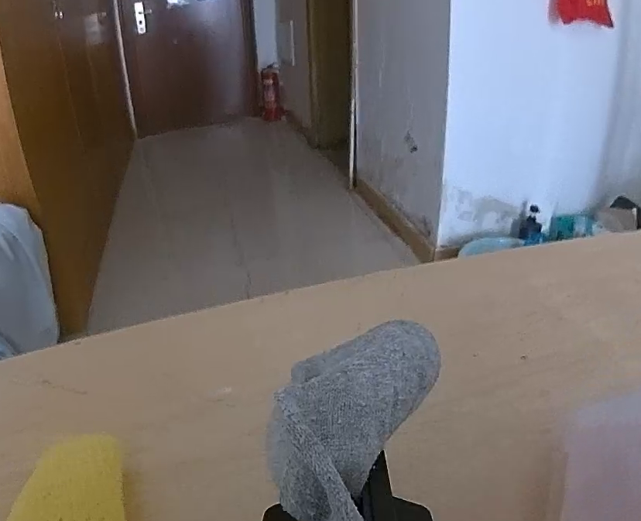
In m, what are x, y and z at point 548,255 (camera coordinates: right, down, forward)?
(0.182, -0.009, 0.354)

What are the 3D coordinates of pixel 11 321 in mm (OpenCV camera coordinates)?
(-766, 118, 997)

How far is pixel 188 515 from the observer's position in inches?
7.21

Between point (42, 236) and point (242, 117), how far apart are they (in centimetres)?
260.4

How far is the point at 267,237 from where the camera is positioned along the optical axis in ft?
6.328

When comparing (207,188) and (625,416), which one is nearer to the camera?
(625,416)

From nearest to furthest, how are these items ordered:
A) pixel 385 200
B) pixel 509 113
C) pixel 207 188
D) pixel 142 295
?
pixel 509 113
pixel 142 295
pixel 385 200
pixel 207 188

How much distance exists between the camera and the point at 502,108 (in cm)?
136.4

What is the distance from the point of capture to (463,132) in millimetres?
1379

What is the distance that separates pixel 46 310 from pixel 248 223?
101.6cm

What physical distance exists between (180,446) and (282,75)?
134.65 inches

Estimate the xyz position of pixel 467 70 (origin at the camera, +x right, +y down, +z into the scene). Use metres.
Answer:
(0.417, -0.569, 1.277)

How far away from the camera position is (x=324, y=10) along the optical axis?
92.63 inches

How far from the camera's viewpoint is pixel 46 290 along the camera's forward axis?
1.203m

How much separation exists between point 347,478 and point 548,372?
0.202 meters

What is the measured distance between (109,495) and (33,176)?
1346mm

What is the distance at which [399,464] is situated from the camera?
20.2 centimetres

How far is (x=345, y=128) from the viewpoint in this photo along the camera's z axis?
269.2 cm

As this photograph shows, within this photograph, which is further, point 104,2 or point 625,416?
point 104,2

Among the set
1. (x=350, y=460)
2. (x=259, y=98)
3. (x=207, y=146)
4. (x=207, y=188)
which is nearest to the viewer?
(x=350, y=460)

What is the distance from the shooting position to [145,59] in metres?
3.168

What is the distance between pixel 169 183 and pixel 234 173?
0.363 meters

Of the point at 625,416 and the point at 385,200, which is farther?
the point at 385,200
